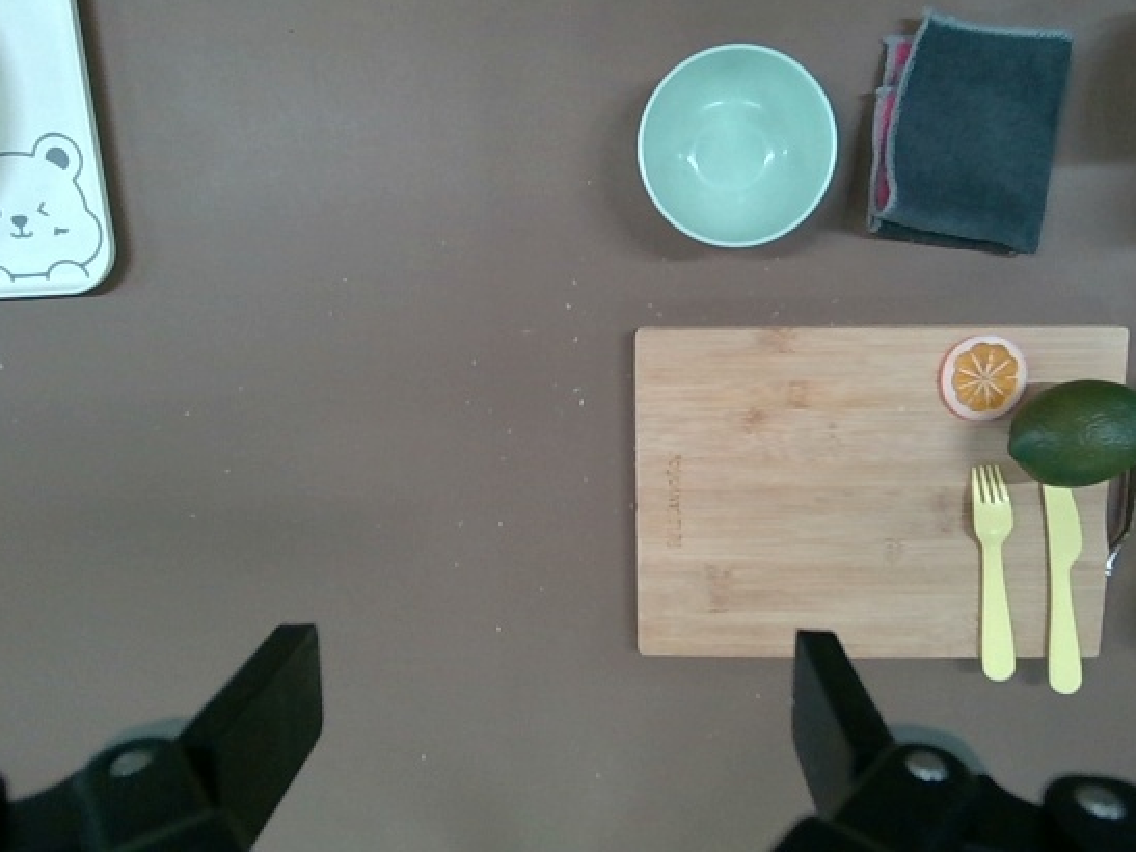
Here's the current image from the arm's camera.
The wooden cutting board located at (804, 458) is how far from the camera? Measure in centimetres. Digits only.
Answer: 55.5
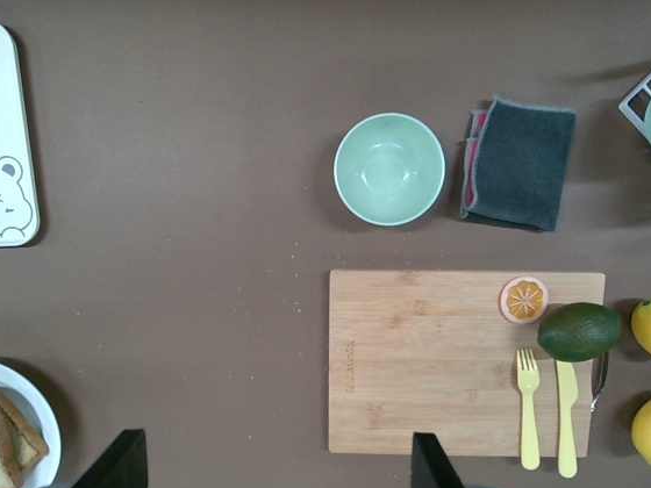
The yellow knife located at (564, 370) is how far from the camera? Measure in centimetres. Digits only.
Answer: 54.9
